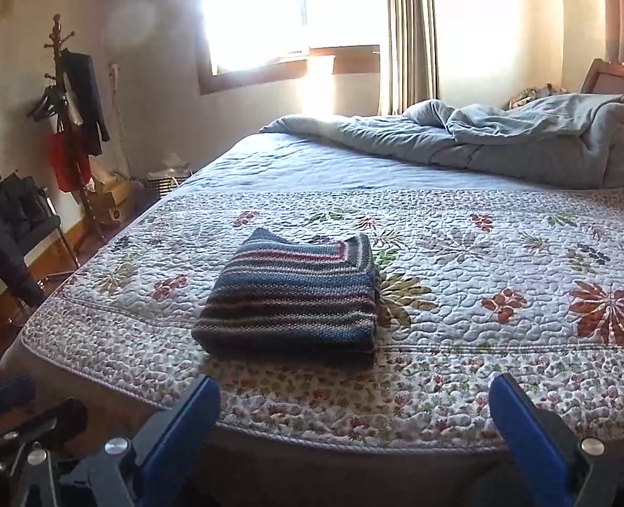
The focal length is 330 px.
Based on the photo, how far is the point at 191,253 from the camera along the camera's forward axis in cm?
76.4

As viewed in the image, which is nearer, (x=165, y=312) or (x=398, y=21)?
(x=165, y=312)

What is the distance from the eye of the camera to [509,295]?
461 mm

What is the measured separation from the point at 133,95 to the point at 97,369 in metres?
2.572

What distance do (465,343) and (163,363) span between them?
439 millimetres

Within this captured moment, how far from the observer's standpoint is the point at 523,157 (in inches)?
35.98

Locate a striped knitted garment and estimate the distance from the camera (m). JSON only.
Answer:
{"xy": [295, 298], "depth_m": 0.437}

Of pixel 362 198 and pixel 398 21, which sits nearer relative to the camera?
pixel 362 198

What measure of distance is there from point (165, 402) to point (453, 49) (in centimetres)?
233.5

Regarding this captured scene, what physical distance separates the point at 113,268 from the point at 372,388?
28.64 inches

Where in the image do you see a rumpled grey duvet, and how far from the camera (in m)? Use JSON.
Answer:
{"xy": [515, 134], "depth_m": 0.912}

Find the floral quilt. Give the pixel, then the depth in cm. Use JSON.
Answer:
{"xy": [515, 284], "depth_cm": 47.8}

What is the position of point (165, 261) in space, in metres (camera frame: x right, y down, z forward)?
(-0.360, 0.012, 0.751)

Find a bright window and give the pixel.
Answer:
[289,0]

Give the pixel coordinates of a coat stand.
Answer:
(59, 63)

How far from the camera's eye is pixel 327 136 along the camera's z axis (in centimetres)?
157.4

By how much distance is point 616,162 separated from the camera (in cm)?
71.3

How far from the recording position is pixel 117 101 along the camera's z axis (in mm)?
2221

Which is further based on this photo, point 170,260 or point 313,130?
point 313,130

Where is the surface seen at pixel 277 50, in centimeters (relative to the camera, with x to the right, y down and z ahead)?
(-29.0, -145.0, 203.0)

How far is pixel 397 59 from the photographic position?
1.770m

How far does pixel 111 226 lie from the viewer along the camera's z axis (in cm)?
238.7
